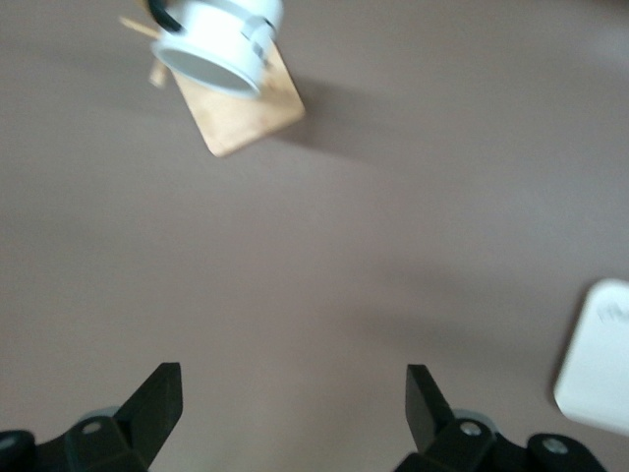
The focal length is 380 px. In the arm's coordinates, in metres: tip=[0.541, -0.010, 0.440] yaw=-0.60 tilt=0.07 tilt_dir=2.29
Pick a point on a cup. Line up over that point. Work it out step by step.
Cup: pixel (221, 39)
Spot straight below the gripper: (329, 259)
Error right in the picture ≈ -0.072 m
Error up in the picture ≈ 0.215 m
Picture right, in the arm's axes = (cos(yaw), sin(yaw)) = (cos(-0.60), sin(-0.60)) = (0.825, -0.565)
Picture up, in the arm's axes = (-sin(yaw), cos(yaw)) = (0.565, 0.825)
Move = error right * picture right + error up * picture up = -0.072 * (0.825, -0.565) + 0.215 * (0.565, 0.825) = (0.062, 0.218) m
Goal = tip + move = (0.541, -0.010) + (0.062, 0.218) = (0.603, 0.208) m
Length of the move = sqrt(0.062^2 + 0.218^2) = 0.227 m
Already lined up (within 0.02 m)? 0.227 >= 0.02, so no
